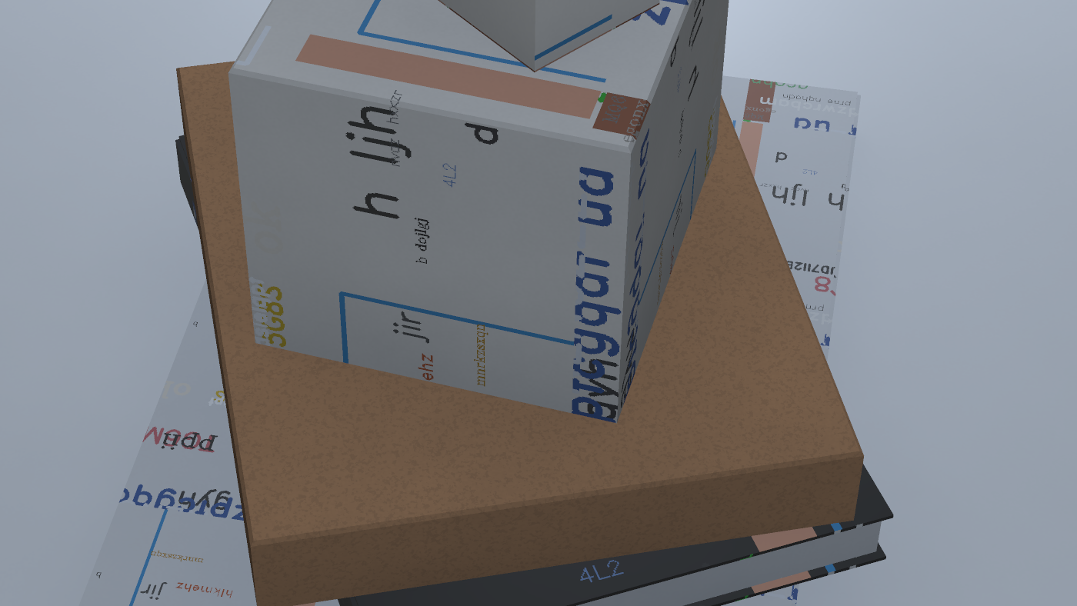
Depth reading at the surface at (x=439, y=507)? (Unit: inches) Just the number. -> 19.8
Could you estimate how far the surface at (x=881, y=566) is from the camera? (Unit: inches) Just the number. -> 22.1
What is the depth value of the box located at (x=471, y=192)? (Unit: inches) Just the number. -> 19.0
